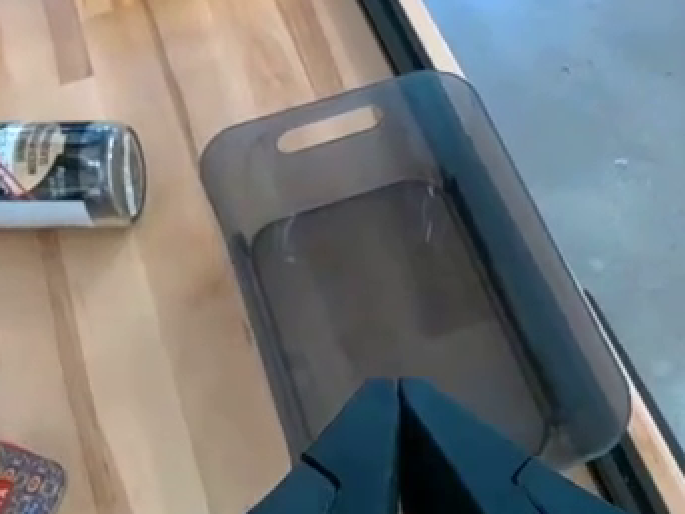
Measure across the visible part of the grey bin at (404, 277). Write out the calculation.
Actual span ≈ 15.6 cm
Edges: (259, 341), (553, 247)
Span in pixels = sqrt((553 - 259)^2 + (341 - 247)^2) = 309 px
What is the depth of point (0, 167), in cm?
33.8
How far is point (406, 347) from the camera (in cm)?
35.2
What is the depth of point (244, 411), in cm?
34.1
